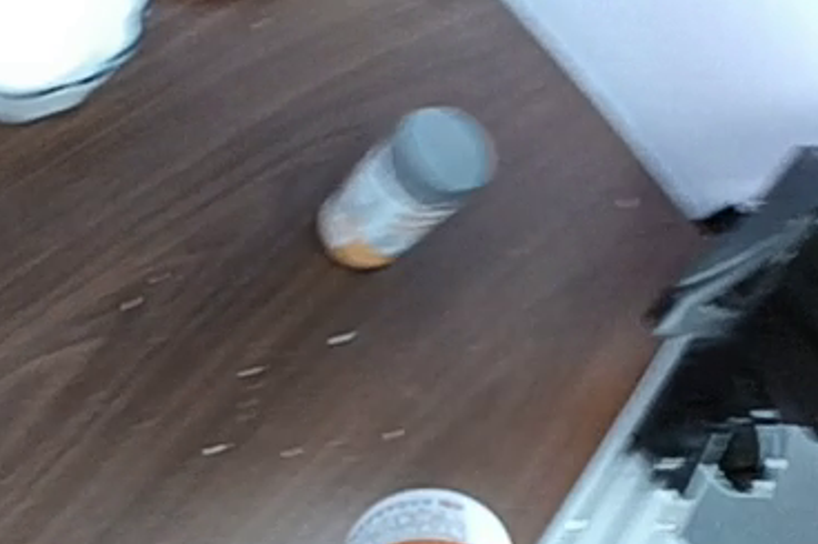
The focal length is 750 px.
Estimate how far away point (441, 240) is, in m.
0.503
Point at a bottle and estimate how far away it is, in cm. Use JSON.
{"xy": [412, 178], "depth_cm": 37.4}
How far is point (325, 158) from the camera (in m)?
0.475
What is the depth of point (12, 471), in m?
0.326
